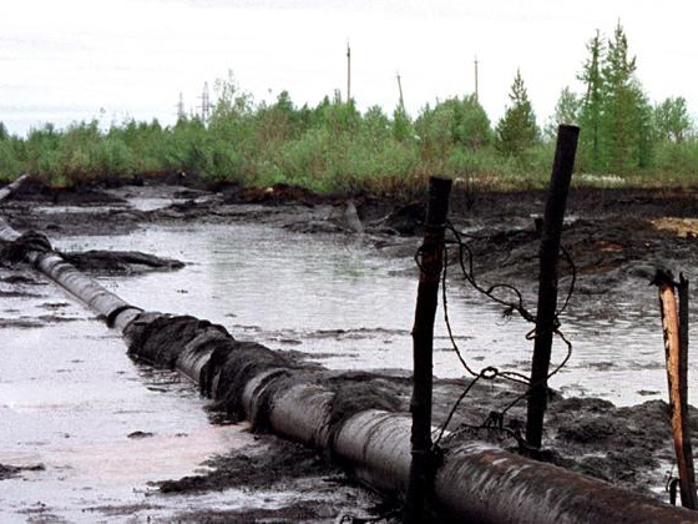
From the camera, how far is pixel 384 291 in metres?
21.5

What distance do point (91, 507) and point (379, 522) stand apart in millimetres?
1526

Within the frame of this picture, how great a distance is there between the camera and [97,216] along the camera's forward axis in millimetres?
39954

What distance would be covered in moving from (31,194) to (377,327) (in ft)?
123

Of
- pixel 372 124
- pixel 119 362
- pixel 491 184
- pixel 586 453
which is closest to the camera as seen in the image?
pixel 586 453

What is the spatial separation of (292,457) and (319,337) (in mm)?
6575

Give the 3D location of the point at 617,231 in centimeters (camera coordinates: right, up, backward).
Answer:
(460, 52, -2589)

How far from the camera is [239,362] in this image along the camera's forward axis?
449 inches

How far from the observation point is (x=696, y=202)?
1642 inches

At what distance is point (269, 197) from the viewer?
48569mm

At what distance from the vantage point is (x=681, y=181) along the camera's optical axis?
53.1 m

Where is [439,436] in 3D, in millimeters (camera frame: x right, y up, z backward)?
(448, -862, -7495)

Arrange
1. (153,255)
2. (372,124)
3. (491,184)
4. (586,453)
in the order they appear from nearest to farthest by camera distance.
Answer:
(586,453), (153,255), (491,184), (372,124)

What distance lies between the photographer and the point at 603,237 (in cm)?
2493

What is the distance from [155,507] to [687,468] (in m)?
2.81

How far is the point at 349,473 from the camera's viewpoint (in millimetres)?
8711

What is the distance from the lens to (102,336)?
15.8 metres

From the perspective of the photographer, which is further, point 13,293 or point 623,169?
point 623,169

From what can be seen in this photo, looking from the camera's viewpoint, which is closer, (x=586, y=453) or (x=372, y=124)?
(x=586, y=453)

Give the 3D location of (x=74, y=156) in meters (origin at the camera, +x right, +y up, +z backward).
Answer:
(-10.71, 4.10, -58.93)

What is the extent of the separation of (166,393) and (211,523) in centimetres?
473

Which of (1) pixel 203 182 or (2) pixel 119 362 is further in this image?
(1) pixel 203 182

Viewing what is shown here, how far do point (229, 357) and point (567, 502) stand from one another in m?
5.73
